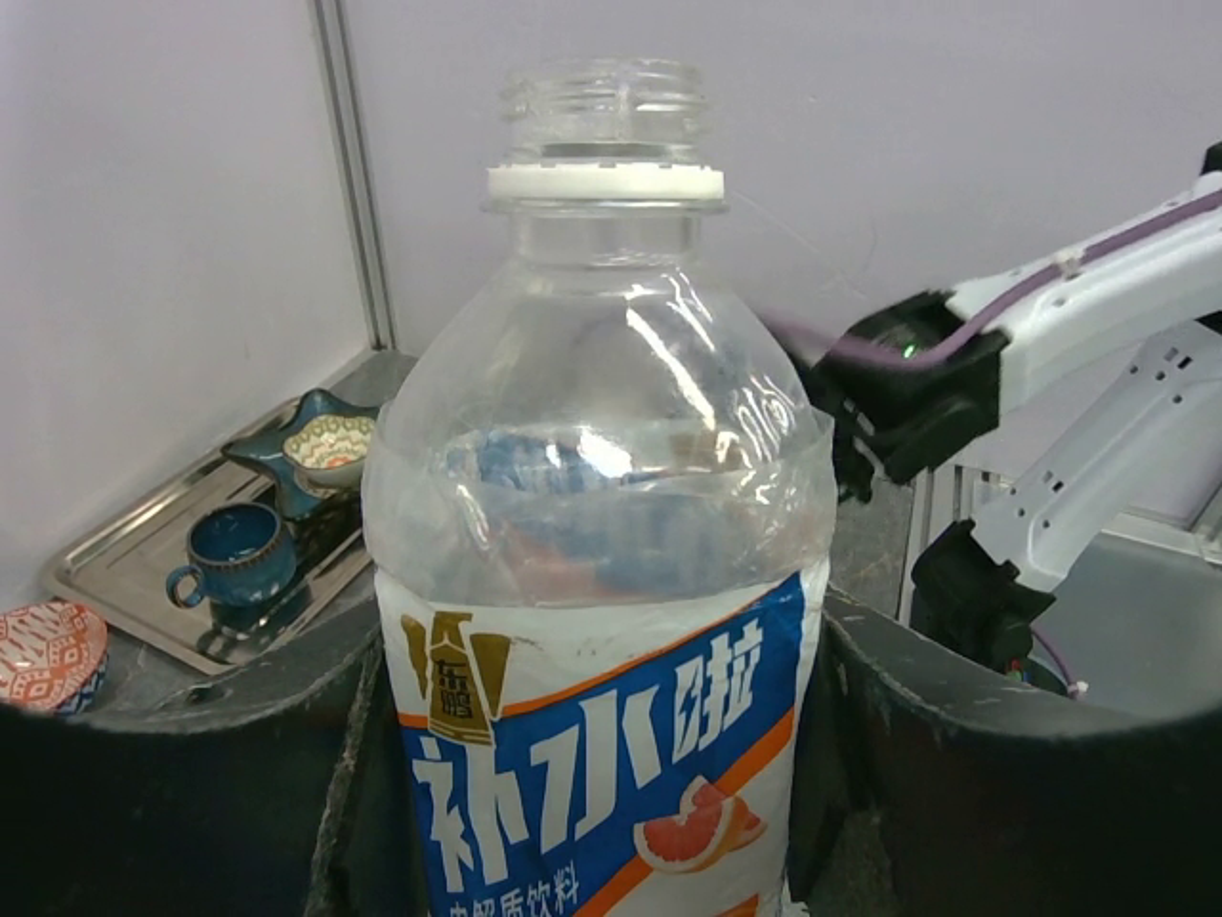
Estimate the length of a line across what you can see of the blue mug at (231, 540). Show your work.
True size ≈ 9.1 cm
Endpoints: (231, 505), (231, 604)
Size in the image = 604 - 505 = 99 px
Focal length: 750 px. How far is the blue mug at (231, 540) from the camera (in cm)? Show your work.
Depth = focal length * true size / size in the image = 750 * 9.1 / 99 = 68.9 cm
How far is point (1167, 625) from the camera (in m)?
0.69
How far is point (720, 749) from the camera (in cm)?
8.4
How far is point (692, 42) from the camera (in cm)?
70.6
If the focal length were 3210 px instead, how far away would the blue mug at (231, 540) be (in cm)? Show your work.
Depth = focal length * true size / size in the image = 3210 * 9.1 / 99 = 295.1 cm
